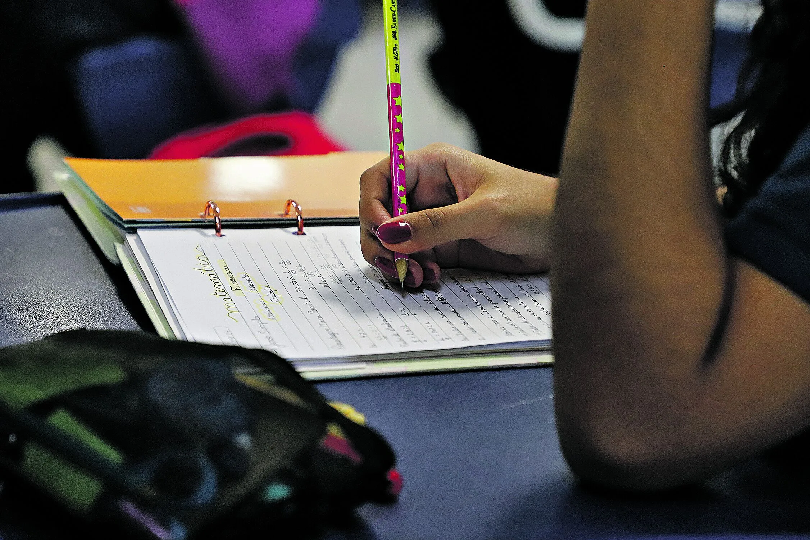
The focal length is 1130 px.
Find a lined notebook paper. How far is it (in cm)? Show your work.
Pixel: (331, 298)
Edges: (146, 272), (548, 327)
Apparent size = √((548 − 146)² + (327 − 272)²) = 406 px
Real size ≈ 20.9 cm
Depth = focal length × real size / apparent size = 1130 × 20.9 / 406 = 58.2 cm
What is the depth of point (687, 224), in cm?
43.9
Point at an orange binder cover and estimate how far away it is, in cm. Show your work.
Pixel: (227, 185)
Edges: (89, 185), (386, 156)
Apparent size = √((386 − 89)² + (185 − 156)²) = 298 px
Real size ≈ 20.0 cm
Depth = focal length × real size / apparent size = 1130 × 20.0 / 298 = 75.8 cm
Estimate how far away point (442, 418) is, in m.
0.490
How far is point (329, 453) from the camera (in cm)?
41.6
